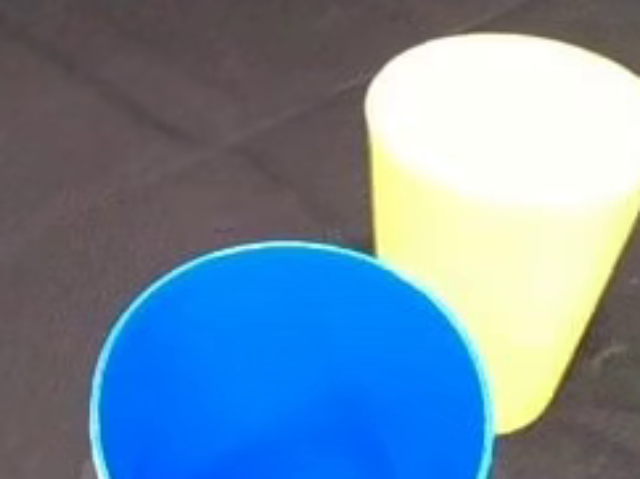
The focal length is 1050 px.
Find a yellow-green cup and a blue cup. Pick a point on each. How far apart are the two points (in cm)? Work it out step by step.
Yellow-green cup: at (517, 149), depth ≈ 22.0 cm
Blue cup: at (294, 422), depth ≈ 18.7 cm
Gap across the image ≈ 7.0 cm
Depth gap = 22.0 − 18.7 = 3.3 cm
Straight-line distance = √(gap across the image² + depth gap²) = √(7.0² + 3.3²) = 7.7 cm
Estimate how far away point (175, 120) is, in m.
0.37
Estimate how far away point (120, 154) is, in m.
0.35
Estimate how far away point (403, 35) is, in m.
0.41
